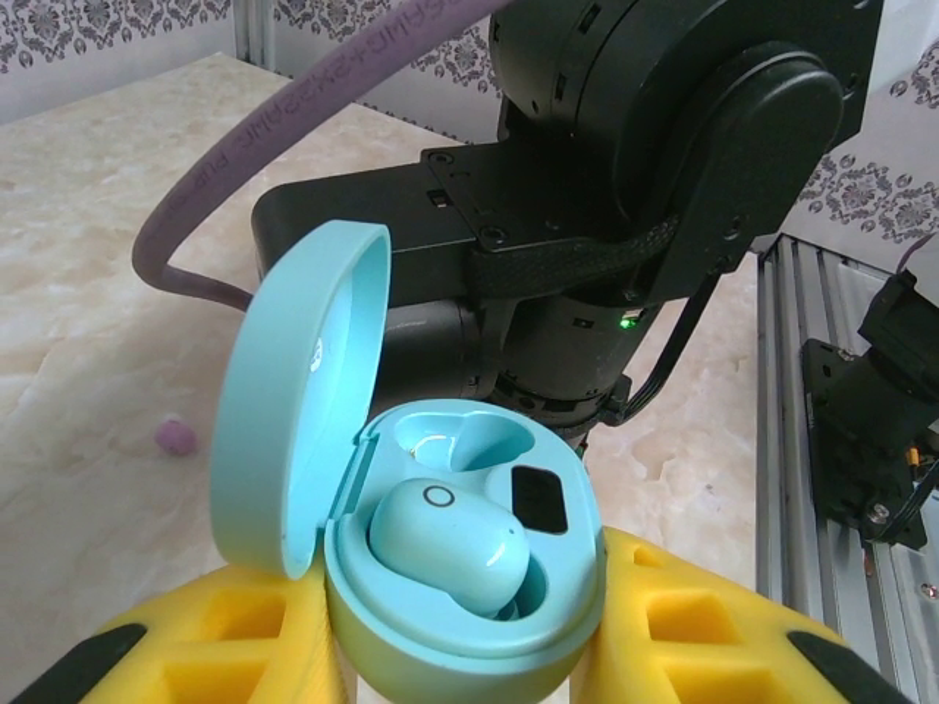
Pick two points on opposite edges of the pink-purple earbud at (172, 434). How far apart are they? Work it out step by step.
Physical size ≈ 2.3 cm
Edge pixels: (161, 423), (191, 453)
Size in the image = √((191 - 161)² + (453 - 423)²) = 42 px
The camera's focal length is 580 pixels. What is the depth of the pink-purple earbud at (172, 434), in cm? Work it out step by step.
Distance = focal length × physical size / size in the image = 580 × 2.3 / 42 = 31.8 cm
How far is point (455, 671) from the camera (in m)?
0.06
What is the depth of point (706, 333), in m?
0.51
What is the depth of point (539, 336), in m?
0.18
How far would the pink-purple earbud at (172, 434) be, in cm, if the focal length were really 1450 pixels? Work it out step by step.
Distance = focal length × physical size / size in the image = 1450 × 2.3 / 42 = 79.4 cm
